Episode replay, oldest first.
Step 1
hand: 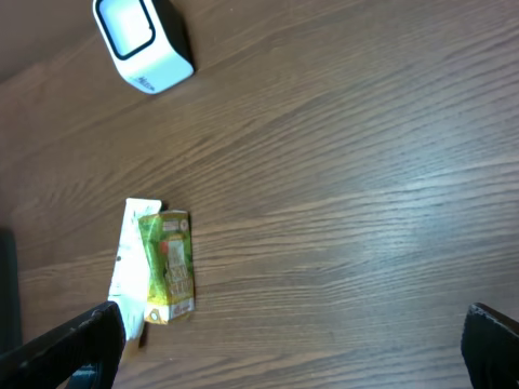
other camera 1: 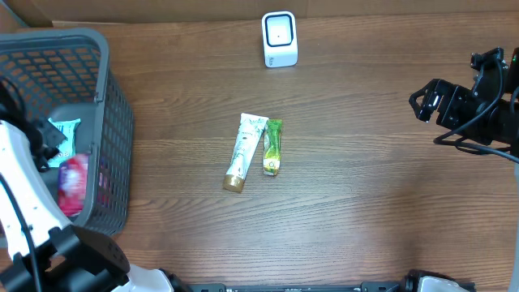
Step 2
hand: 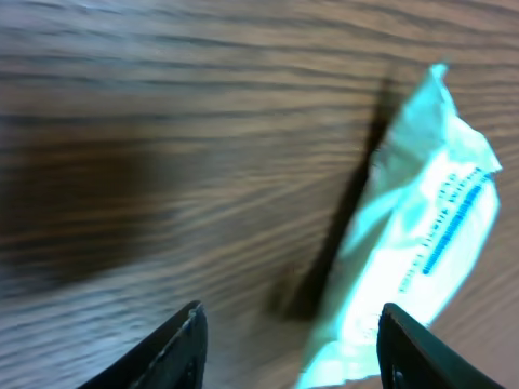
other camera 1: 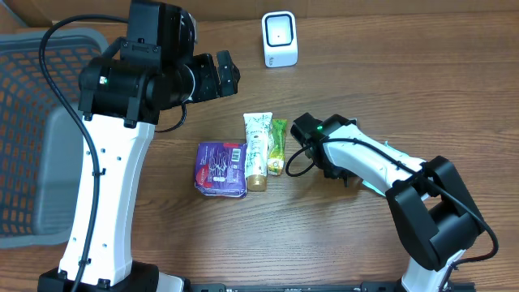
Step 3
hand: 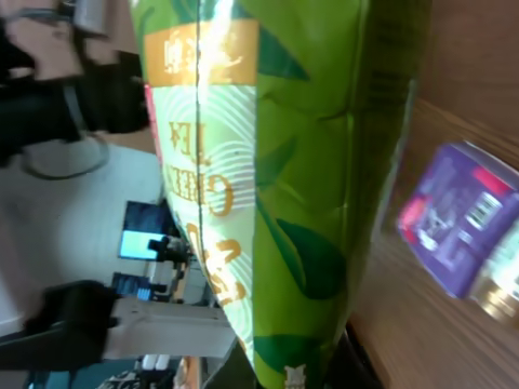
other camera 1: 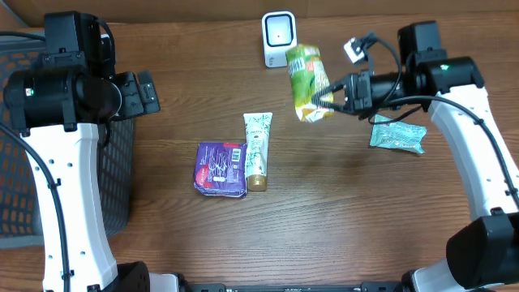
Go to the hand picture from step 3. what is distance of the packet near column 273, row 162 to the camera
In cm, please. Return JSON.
{"value_cm": 6.3}
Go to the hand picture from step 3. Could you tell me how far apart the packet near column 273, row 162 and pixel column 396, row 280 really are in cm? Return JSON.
{"value_cm": 48.5}
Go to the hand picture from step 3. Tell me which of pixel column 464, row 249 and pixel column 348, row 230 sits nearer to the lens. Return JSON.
{"value": "pixel column 348, row 230"}
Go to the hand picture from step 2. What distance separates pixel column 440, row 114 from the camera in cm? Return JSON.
{"value_cm": 11.3}
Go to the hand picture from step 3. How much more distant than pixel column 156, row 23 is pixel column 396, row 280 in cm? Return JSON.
{"value_cm": 42.2}
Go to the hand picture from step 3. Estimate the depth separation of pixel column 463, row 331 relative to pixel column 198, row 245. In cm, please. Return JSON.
{"value_cm": 29.4}
